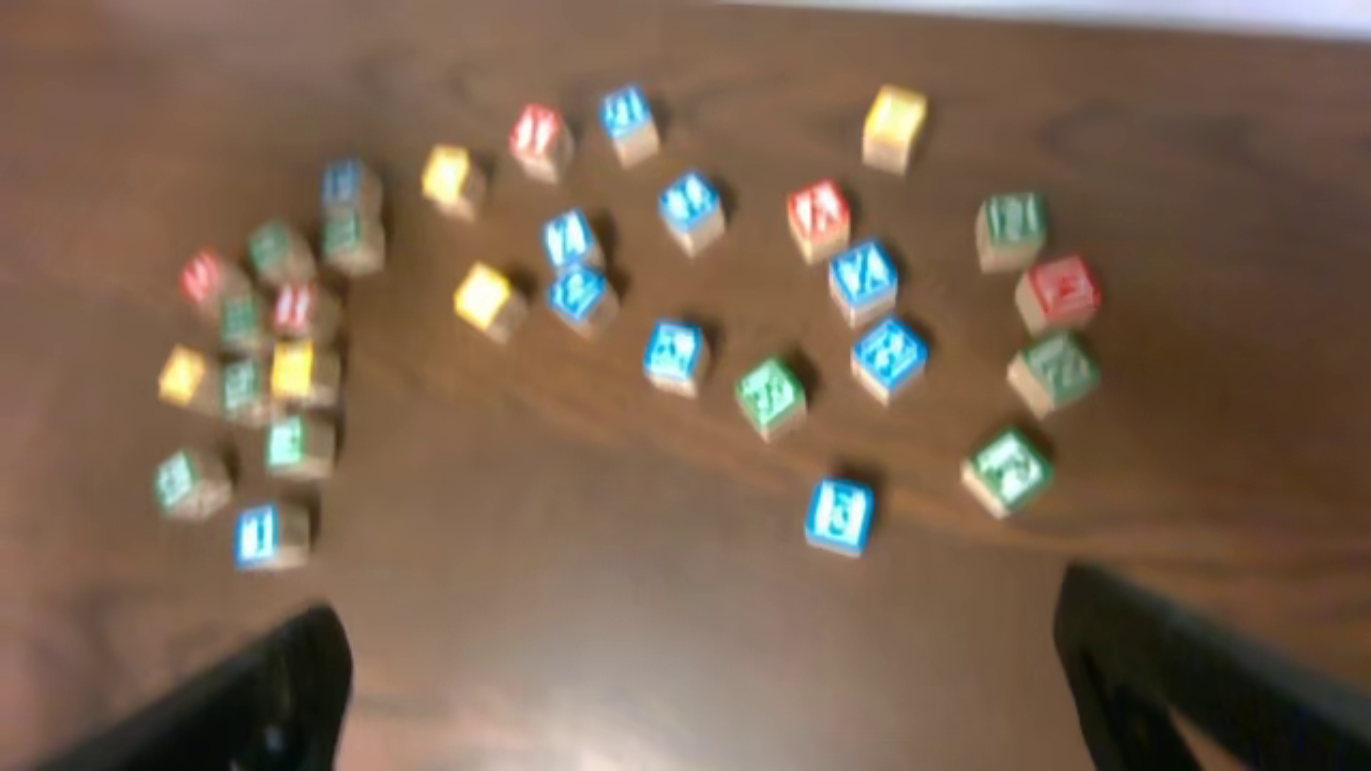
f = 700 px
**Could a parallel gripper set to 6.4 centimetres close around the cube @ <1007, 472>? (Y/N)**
Y

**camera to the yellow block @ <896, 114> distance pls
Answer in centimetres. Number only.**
42.7

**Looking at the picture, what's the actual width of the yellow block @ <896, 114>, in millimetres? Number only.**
31

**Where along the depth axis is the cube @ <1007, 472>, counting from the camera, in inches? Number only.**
13.9

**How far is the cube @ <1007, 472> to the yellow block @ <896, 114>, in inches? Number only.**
8.9

